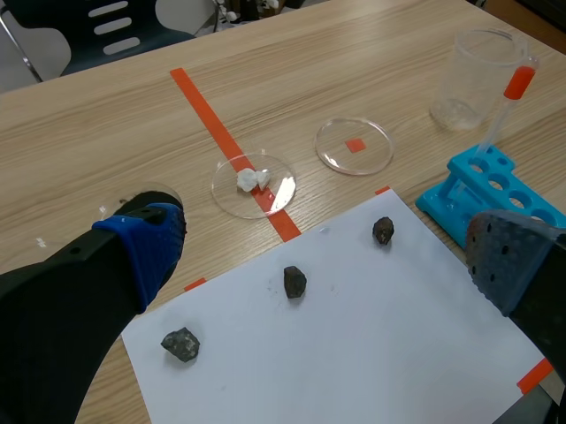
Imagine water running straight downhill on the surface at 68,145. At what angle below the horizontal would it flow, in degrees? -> 0
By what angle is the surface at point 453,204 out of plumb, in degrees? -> 79
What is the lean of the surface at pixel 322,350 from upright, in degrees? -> 89
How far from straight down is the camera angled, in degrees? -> 35
